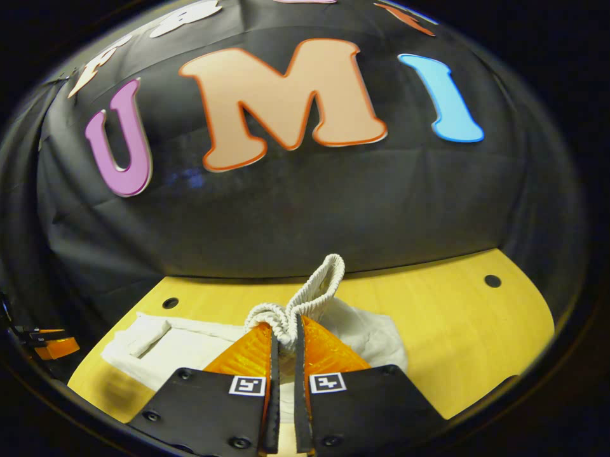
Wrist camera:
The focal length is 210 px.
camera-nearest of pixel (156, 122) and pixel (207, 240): pixel (156, 122)
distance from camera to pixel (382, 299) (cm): 36
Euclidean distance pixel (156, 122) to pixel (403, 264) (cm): 59
